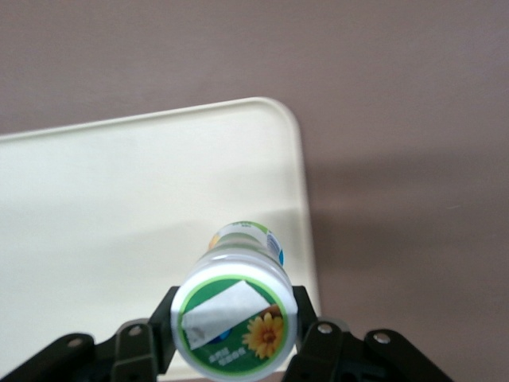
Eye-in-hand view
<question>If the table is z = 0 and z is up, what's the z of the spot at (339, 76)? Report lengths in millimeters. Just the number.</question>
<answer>0</answer>
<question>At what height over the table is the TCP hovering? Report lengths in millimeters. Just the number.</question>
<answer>137</answer>
